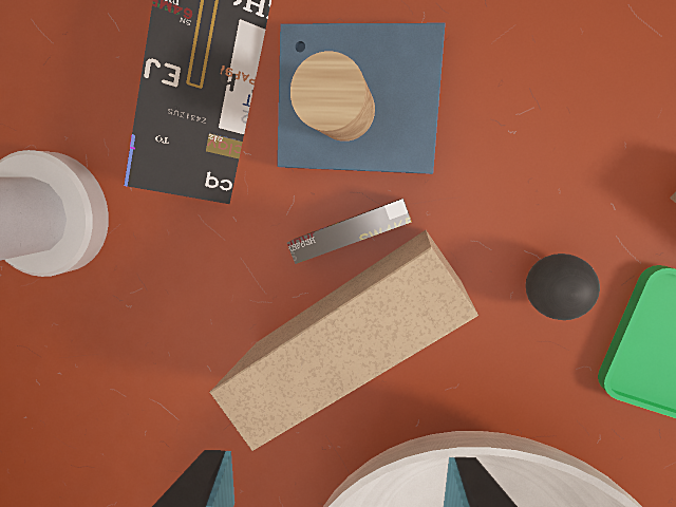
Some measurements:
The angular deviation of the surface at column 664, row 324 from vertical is 90 deg.
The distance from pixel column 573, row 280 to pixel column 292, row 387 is 17 cm.
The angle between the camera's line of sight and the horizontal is 77 deg.
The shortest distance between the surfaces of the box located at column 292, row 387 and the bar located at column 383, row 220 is 1 cm.
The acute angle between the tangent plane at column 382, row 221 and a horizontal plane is 0 deg.
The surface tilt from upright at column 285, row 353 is 90 deg.
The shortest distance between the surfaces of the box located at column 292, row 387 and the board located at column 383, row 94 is 4 cm.
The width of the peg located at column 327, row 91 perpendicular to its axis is 4 cm.
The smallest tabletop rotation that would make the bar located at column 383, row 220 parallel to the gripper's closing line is 22 deg.
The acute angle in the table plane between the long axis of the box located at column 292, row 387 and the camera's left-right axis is 36 deg.
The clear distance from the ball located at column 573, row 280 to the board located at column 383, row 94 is 8 cm.
